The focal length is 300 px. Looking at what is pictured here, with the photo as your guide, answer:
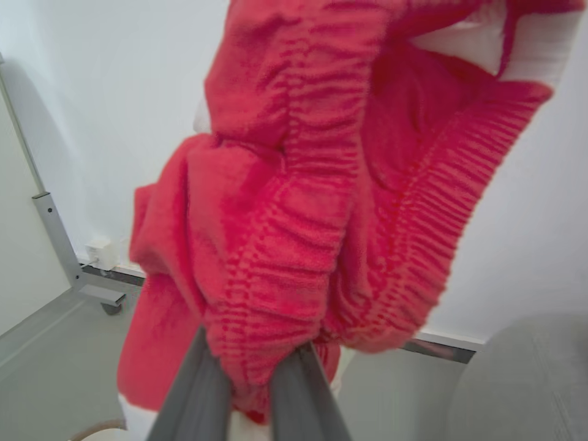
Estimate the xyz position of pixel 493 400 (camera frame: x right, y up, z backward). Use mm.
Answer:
(219, -198, -329)

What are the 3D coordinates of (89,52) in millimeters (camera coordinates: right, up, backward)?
(-489, 406, -673)

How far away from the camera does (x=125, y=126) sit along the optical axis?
0.725 m

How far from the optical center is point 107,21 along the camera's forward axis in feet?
2.065

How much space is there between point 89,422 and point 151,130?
67.0cm

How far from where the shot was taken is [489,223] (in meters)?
0.565

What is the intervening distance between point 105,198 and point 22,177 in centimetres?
21.3

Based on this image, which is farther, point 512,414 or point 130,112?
point 130,112

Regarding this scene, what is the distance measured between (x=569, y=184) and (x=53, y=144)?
4.021ft

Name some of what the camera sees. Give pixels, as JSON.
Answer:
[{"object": "fabric", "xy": [251, 380]}]

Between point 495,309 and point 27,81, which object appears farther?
point 27,81

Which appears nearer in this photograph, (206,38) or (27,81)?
(206,38)

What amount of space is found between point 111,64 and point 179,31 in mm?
213

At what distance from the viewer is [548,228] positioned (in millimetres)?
539

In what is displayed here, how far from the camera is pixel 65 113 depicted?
77.0 cm

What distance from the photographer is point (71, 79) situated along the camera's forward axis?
0.718 meters

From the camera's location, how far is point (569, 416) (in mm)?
248

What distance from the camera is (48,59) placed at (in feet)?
2.346
